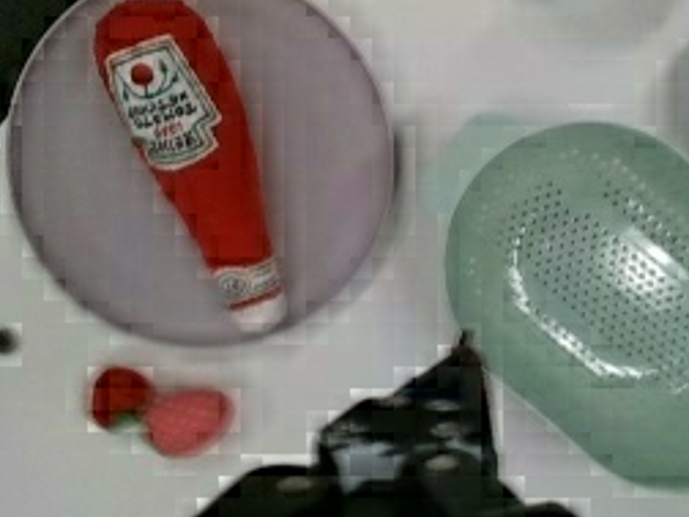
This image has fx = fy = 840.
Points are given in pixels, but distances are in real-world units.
Between the spot at pixel (x=192, y=239) and the spot at pixel (x=176, y=80), the distance is 10.0 centimeters.
The z-distance from the camera to the spot at pixel (x=518, y=261) is 55.1 centimeters.
The spot at pixel (x=105, y=1) appears at a camera distance of 55.8 centimeters.
Looking through the camera, the spot at pixel (x=176, y=80) is about 53.4 centimeters away.
The vector from the spot at pixel (x=548, y=239) to the spot at pixel (x=105, y=1) has a length of 32.5 centimeters.
The direct distance between the spot at pixel (x=518, y=261) and the spot at pixel (x=553, y=255) works out to 2.4 centimeters.
The scene depth at the spot at pixel (x=641, y=313) is 54.3 centimeters.
In this image, the depth of the spot at pixel (x=192, y=239) is roughly 55.6 centimeters.
